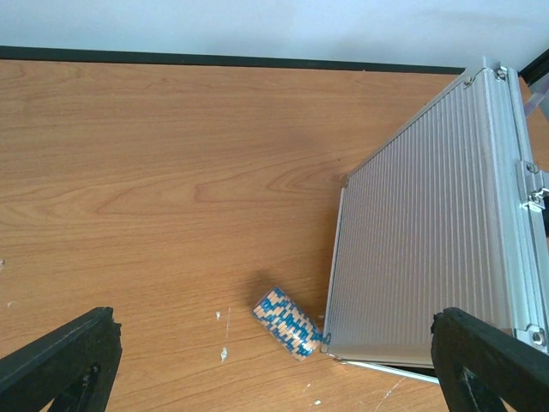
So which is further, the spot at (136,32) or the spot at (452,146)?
The spot at (136,32).

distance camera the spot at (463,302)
184 mm.

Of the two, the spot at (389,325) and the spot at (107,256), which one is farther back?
The spot at (107,256).

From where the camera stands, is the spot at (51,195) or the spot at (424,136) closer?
The spot at (424,136).

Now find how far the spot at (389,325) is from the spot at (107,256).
277 mm.

